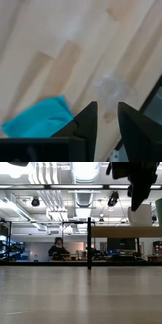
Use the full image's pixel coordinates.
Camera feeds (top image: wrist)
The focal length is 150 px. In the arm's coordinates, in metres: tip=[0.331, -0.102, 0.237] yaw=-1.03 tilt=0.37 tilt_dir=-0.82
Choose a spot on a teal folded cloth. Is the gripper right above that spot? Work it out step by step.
Teal folded cloth: pixel (37, 121)
Where the gripper would land: (62, 64)
Error right in the image ≈ -0.065 m
Error up in the image ≈ -0.128 m
Image right, in the arm's axes = (cos(yaw), sin(yaw)) = (cos(-1.03), sin(-1.03)) = (0.515, -0.857)
Image up, in the arm's axes = (-sin(yaw), cos(yaw)) = (0.857, 0.515)
Move = error right × image right + error up × image up = -0.065 × (0.515, -0.857) + (-0.128) × (0.857, 0.515) = (-0.143, -0.010) m
Goal = tip + move = (0.331, -0.102) + (-0.143, -0.010) = (0.188, -0.112) m
Length of the move = √((-0.143)² + (-0.010)²) = 0.143 m
Lined up (within 0.02 m)? 0.143 ≥ 0.02, so no
